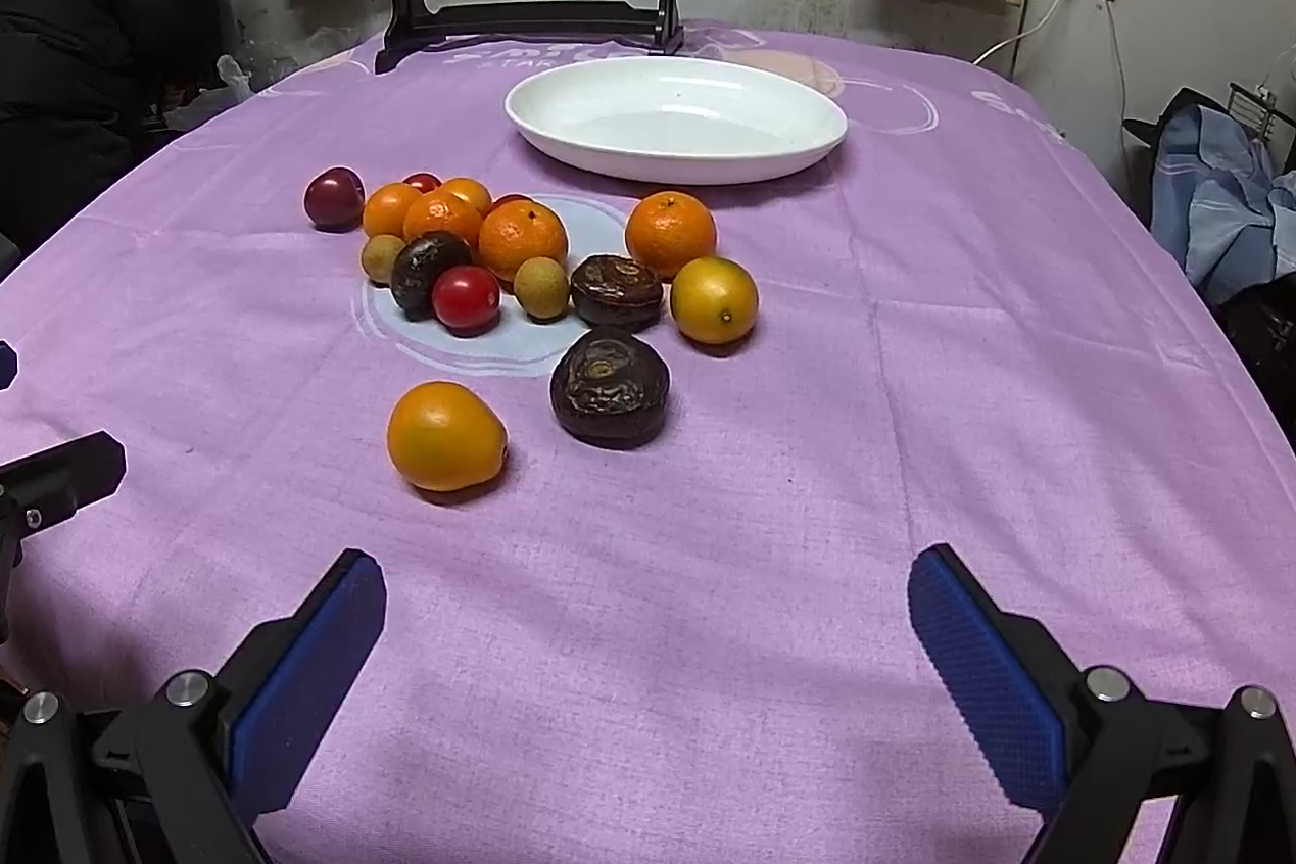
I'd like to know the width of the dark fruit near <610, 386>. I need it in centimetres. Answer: I'd say 4.3 centimeters.
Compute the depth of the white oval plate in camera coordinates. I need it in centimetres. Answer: Approximately 48.3 centimeters.
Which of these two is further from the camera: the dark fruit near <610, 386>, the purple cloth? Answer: It's the dark fruit.
